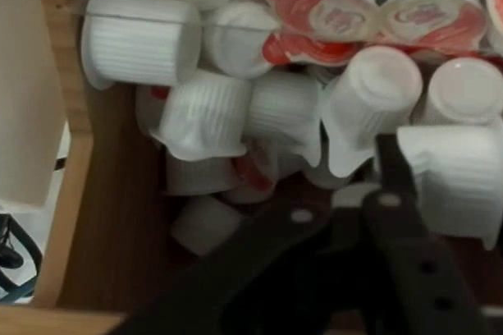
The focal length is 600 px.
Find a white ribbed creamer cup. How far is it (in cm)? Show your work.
Position in the image: (459, 154)
Edges: (452, 126), (460, 236)
Size in the image = sqrt((460 - 452)**2 + (236 - 126)**2) = 110 px
Actual size ~ 3.0 cm
Depth = focal length * actual size / size in the image = 600 * 3.0 / 110 = 16.4 cm
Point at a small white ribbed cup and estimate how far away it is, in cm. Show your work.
Position in the image: (208, 103)
Edges: (200, 159), (208, 71)
Size in the image = sqrt((208 - 200)**2 + (159 - 71)**2) = 88 px
Actual size ~ 3.0 cm
Depth = focal length * actual size / size in the image = 600 * 3.0 / 88 = 20.5 cm
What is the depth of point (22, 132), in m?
0.202
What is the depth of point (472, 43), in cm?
19.2
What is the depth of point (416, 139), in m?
0.163
